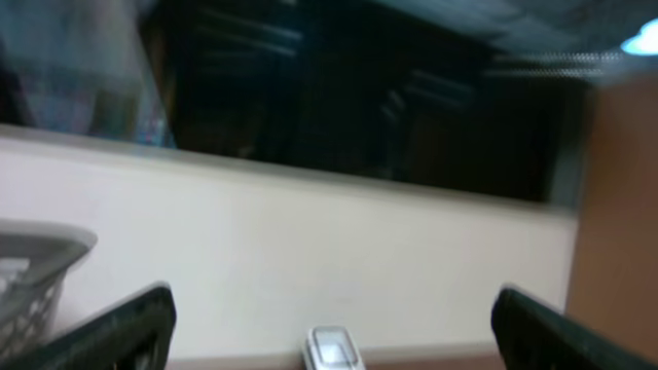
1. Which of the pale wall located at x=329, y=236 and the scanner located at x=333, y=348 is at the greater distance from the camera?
the pale wall
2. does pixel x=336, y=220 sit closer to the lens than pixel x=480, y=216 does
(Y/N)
Y
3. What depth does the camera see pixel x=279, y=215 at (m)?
0.640 m
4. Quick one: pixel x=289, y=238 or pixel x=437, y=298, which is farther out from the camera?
pixel x=437, y=298
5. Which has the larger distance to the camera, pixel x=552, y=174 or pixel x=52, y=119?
pixel x=552, y=174
